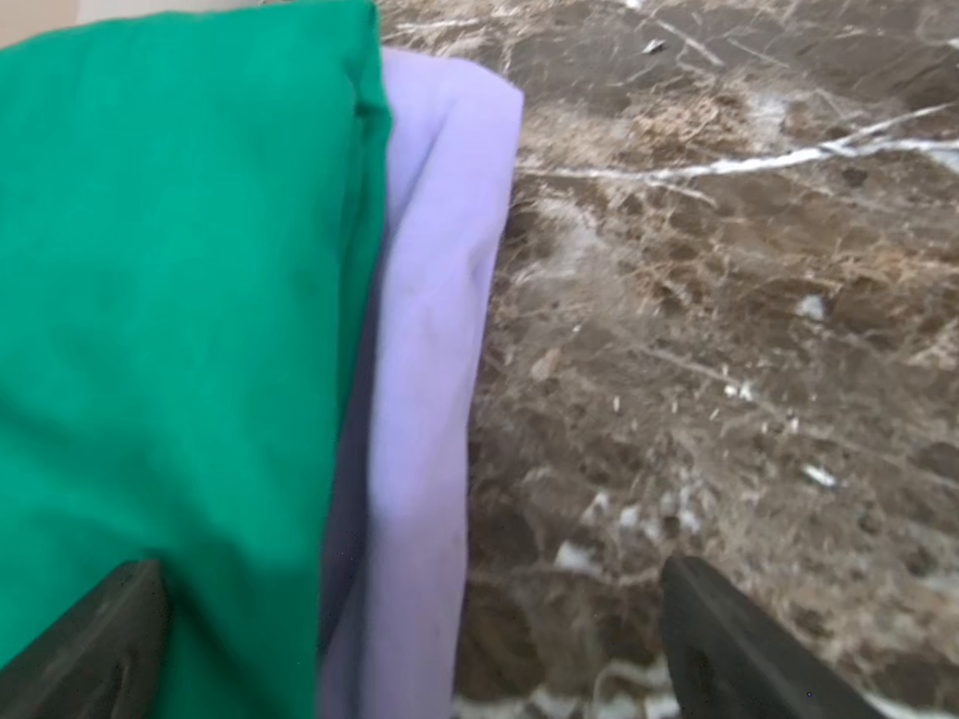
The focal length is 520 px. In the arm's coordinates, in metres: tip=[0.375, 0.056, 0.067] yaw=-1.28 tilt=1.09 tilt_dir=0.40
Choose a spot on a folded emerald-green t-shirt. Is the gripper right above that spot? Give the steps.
Folded emerald-green t-shirt: pixel (35, 348)
Where the gripper would land: (429, 596)
Gap right in the picture ≈ -0.083 m
Gap up in the picture ≈ 0.045 m
Picture right, in the arm's axes = (cos(yaw), sin(yaw)) = (cos(-1.28), sin(-1.28)) = (0.287, -0.958)
Picture up, in the arm's axes = (-sin(yaw), cos(yaw)) = (0.958, 0.287)
Move = gap right × picture right + gap up × picture up = -0.083 × (0.287, -0.958) + 0.045 × (0.958, 0.287) = (0.019, 0.092) m
Goal = tip + move = (0.375, 0.056) + (0.019, 0.092) = (0.394, 0.148) m
Length of the move = √(0.019² + 0.092²) = 0.094 m
Lined up (within 0.02 m)? 0.094 ≥ 0.02, so no
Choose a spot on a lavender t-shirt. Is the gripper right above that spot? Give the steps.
Lavender t-shirt: pixel (436, 309)
Where the gripper would land: (429, 596)
Gap right in the picture ≈ 0.005 m
Gap up in the picture ≈ 0.062 m
Picture right, in the arm's axes = (cos(yaw), sin(yaw)) = (cos(-1.28), sin(-1.28)) = (0.287, -0.958)
Picture up, in the arm's axes = (-sin(yaw), cos(yaw)) = (0.958, 0.287)
Move = gap right × picture right + gap up × picture up = 0.005 × (0.287, -0.958) + 0.062 × (0.958, 0.287) = (0.061, 0.013) m
Goal = tip + move = (0.375, 0.056) + (0.061, 0.013) = (0.436, 0.069) m
Length of the move = √(0.061² + 0.013²) = 0.062 m
Lined up (within 0.02 m)? 0.062 ≥ 0.02, so no
